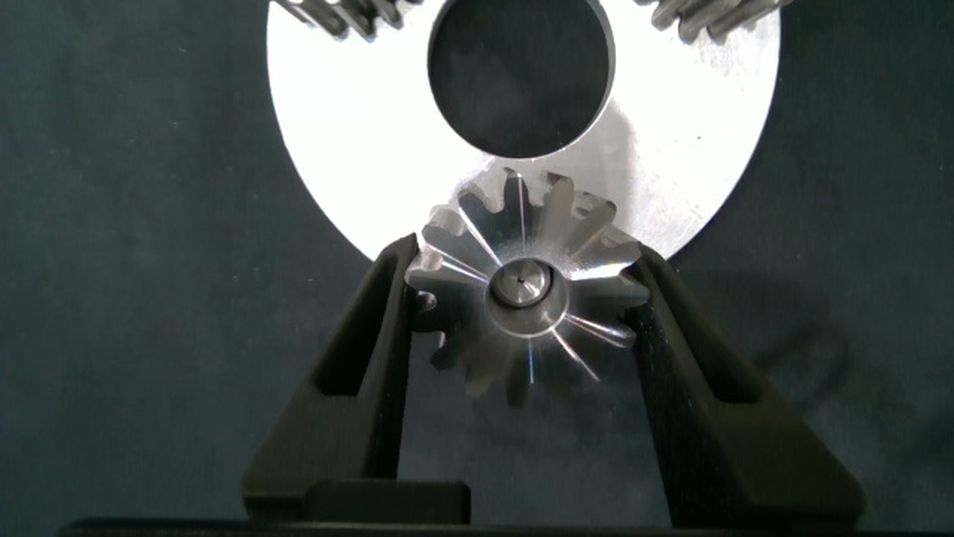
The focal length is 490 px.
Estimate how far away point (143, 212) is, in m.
0.148
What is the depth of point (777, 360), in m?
0.156
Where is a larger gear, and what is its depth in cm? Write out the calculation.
Position in the image: (528, 290)
Edges: (416, 317), (638, 250)
Size in the image = sqrt((638 - 416)^2 + (317 - 250)^2) = 232 px
Physical size ≈ 4.8 cm
Distance from the camera = focal length * physical size / size in the image = 490 * 4.8 / 232 = 10.1 cm
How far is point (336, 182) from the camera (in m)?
0.139
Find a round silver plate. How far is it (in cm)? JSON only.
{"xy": [658, 157], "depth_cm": 13.2}
